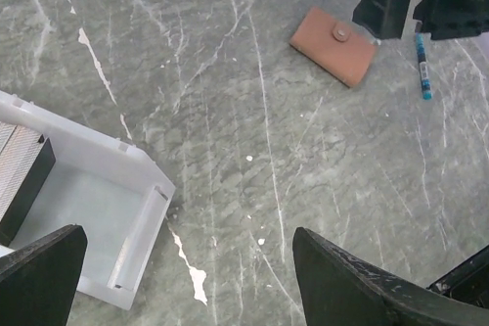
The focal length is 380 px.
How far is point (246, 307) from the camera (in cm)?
38.3
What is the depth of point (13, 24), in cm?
40.4
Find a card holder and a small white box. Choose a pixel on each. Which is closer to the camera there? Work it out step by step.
Card holder: at (323, 38), depth ≈ 49.7 cm
Small white box: at (105, 186), depth ≈ 37.9 cm
Comparison: 37.9 < 49.7
Closer: small white box
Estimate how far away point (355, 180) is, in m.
0.468
